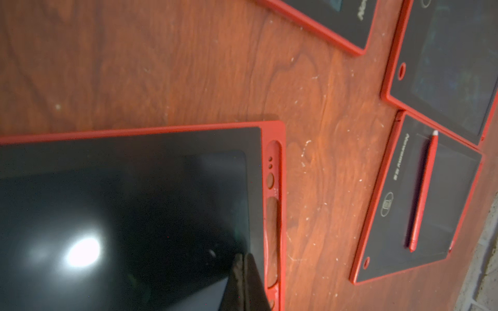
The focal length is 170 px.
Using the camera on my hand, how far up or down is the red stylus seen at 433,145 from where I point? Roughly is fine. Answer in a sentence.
In the eye-in-hand camera, the up/down gap between the gripper's aim and the red stylus seen at 433,145 is 1 inch up.

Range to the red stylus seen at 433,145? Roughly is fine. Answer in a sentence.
From the lens, the red stylus seen at 433,145 is about 6 inches away.

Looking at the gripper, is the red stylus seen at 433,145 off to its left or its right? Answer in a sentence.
The side of the gripper that the red stylus seen at 433,145 is on is the right.

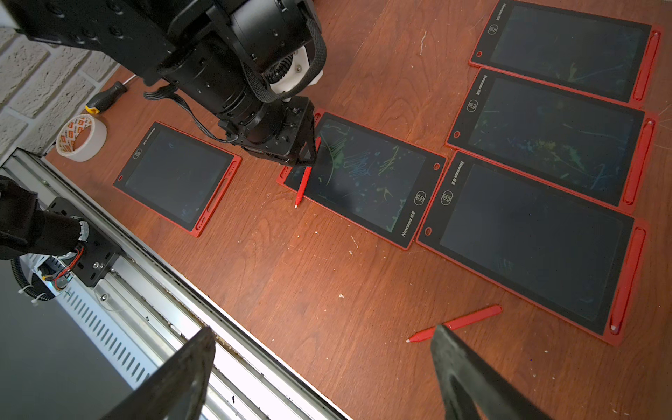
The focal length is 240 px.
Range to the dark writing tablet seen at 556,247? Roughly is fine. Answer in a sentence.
From the lens, the dark writing tablet seen at 556,247 is about 11 inches away.

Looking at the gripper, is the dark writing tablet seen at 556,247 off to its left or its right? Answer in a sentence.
The side of the gripper that the dark writing tablet seen at 556,247 is on is the right.

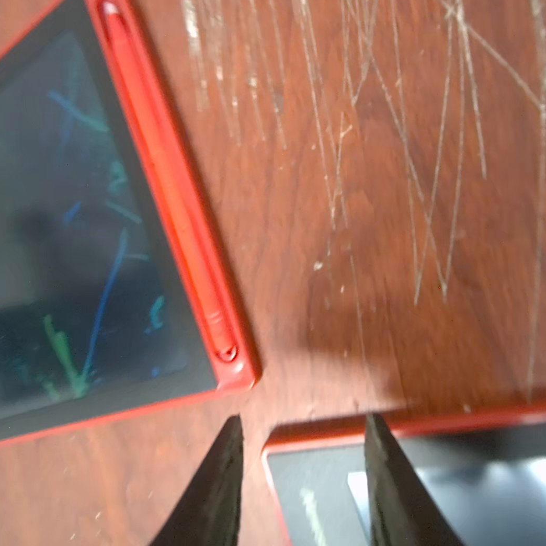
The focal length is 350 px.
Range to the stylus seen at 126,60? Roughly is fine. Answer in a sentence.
From the lens, the stylus seen at 126,60 is about 5 inches away.

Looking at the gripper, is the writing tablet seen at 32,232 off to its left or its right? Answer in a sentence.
The side of the gripper that the writing tablet seen at 32,232 is on is the left.

